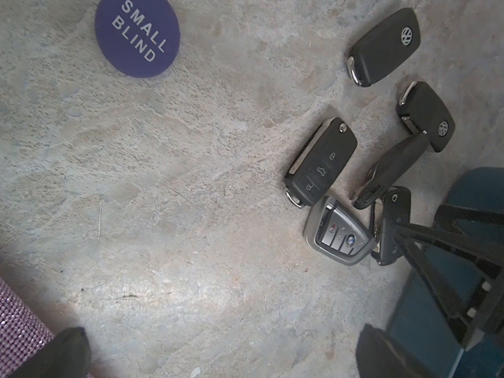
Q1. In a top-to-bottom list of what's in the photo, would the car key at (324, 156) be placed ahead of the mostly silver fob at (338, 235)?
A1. yes

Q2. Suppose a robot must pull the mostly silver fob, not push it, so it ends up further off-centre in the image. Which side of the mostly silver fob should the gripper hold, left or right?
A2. right

